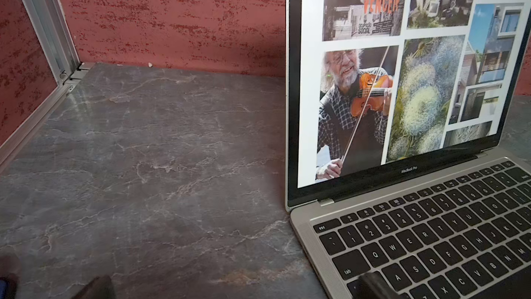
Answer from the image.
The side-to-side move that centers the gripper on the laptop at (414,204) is 17.5 centimeters right.
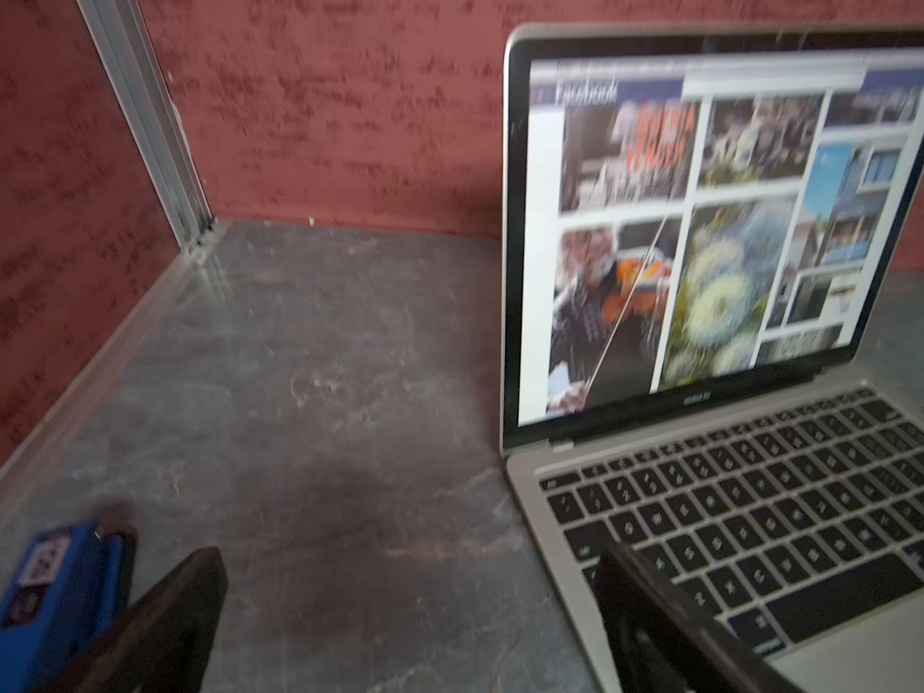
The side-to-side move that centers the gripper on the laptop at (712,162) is 16.5 centimeters right.
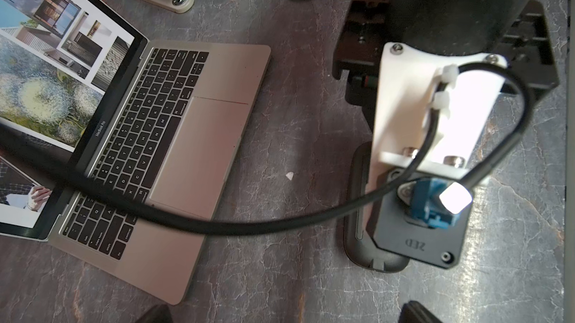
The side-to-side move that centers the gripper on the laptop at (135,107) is 21.3 centimeters left.
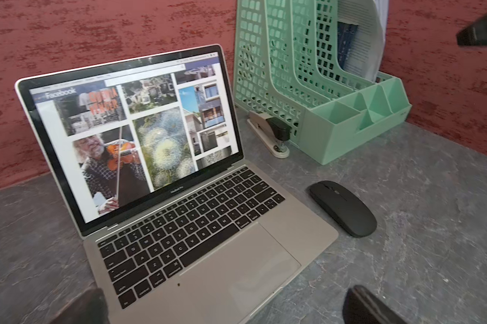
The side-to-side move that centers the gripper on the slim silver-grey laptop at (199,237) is 3.7 centimeters left.
